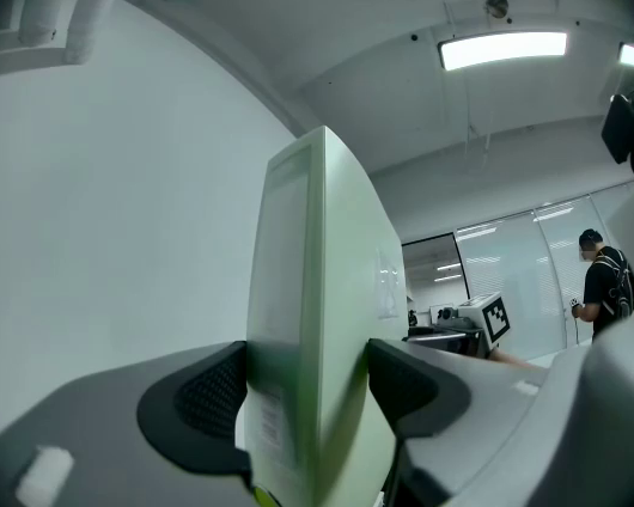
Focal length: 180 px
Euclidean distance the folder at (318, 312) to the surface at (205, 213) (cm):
49.7
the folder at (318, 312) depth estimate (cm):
7.0
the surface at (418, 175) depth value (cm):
221.4
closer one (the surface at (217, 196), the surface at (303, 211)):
surface at (303, 211)
